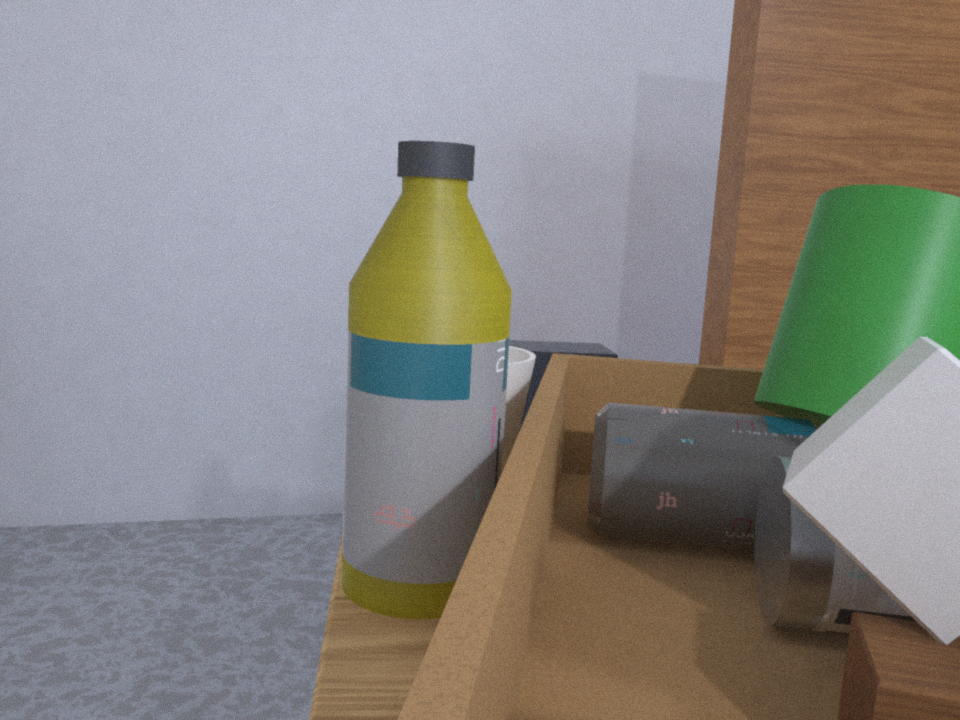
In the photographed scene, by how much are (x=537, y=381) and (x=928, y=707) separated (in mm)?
1959

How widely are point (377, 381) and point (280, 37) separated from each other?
2546 millimetres

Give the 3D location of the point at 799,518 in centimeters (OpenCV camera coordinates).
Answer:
(11.5, 5.7, 29.9)

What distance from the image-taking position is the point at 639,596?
0.346 m

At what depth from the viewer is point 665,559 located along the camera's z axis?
1.265 ft

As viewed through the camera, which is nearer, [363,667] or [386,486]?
[363,667]

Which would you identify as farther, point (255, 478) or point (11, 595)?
point (255, 478)

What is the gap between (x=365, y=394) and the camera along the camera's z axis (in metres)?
0.316

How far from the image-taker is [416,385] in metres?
0.307

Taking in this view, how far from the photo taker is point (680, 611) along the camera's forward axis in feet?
1.098

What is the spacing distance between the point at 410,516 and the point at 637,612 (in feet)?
0.329

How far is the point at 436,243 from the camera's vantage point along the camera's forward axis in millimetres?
307

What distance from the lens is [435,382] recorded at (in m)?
0.307

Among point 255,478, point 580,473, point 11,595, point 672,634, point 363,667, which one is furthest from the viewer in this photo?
point 255,478

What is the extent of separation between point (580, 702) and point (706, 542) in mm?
142

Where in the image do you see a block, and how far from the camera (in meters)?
(894,483), 0.234 meters

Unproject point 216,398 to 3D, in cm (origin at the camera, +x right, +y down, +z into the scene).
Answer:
(-86.7, 12.7, 272.6)

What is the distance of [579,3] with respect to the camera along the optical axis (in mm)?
2789
